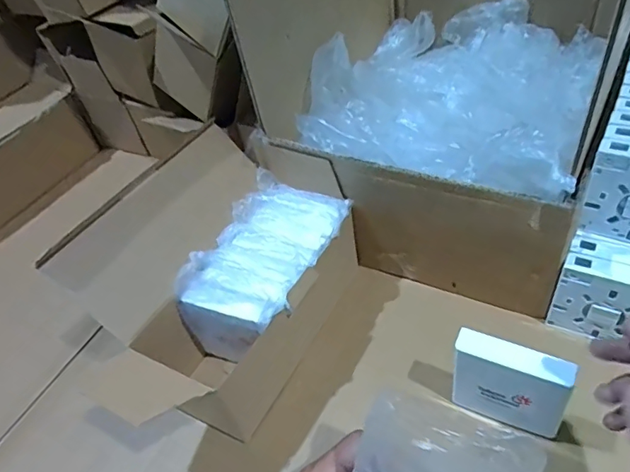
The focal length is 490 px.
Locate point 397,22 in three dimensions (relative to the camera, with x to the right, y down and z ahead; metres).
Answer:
(0.107, -0.274, 0.627)

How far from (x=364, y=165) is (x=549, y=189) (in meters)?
0.156

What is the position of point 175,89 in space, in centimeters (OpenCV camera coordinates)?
(-17.1, -18.1, 62.4)

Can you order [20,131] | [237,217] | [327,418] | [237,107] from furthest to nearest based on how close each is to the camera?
[20,131] > [237,107] > [237,217] > [327,418]

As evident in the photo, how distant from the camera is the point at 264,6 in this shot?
0.433 meters

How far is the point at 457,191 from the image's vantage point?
1.328ft

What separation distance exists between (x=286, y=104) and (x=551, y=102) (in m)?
0.262

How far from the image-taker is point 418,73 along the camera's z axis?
19.21 inches

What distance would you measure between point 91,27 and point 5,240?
293mm

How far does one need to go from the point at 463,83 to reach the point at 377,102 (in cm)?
8.7

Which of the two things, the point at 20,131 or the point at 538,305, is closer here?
the point at 538,305

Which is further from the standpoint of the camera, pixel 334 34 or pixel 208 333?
pixel 334 34

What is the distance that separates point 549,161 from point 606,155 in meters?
0.055

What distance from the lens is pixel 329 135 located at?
1.524 ft

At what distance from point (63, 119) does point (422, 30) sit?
1.698ft

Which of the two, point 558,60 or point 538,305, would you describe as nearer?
point 538,305

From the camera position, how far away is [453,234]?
44.9 cm

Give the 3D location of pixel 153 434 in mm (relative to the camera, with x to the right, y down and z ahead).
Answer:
(-142, 176, 448)

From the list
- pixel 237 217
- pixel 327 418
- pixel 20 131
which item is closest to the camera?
pixel 327 418

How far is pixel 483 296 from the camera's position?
1.588ft

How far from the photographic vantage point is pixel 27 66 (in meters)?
0.806

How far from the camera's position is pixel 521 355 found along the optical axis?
1.163ft

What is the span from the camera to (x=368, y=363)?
46.2 centimetres
